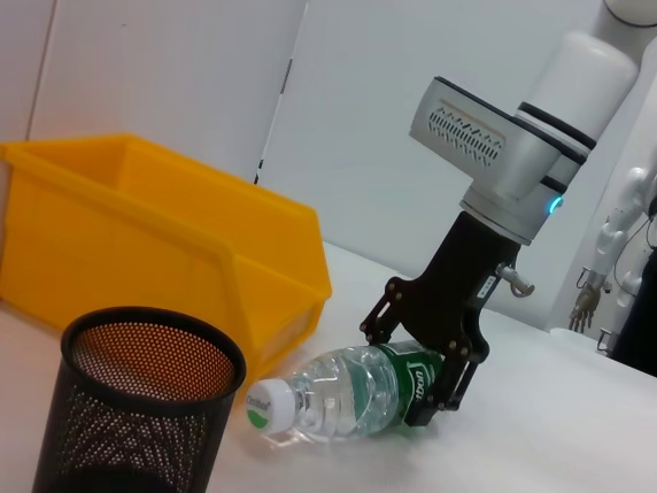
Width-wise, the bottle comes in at 2.2in.
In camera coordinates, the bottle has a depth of 17.5in.
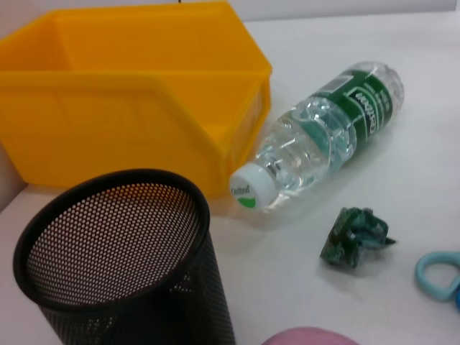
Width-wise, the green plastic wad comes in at 1.1in.
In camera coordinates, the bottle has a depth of 12.5in.
